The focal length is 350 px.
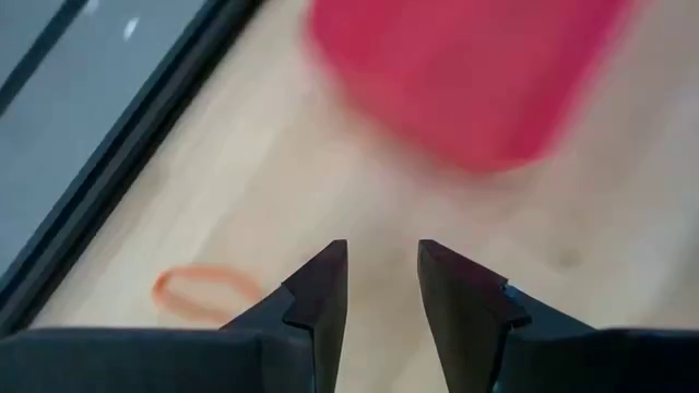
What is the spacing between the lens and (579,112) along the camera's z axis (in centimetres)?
21.0

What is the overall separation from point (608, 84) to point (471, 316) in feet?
0.69

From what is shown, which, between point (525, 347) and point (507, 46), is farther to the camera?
point (507, 46)

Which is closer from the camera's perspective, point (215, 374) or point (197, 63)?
point (215, 374)

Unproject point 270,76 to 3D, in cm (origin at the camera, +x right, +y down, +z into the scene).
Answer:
(-5.3, -7.9, 22.8)

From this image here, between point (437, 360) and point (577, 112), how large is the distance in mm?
168

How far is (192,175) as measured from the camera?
225mm

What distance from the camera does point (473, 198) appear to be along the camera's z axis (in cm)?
20.9

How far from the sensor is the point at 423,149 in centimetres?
21.4

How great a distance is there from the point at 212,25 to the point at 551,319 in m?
0.24

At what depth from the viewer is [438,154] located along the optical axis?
8.35 inches

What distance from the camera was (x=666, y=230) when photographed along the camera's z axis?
0.650 feet

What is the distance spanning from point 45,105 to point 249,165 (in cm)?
14.8

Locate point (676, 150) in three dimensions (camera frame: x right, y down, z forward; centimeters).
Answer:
(18.8, -2.9, 20.3)

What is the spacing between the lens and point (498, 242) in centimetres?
20.5

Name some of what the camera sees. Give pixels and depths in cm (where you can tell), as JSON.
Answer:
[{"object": "orange band", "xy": [202, 288]}, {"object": "red basket", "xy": [470, 76], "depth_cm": 21.7}]

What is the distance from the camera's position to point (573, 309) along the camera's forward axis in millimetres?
197
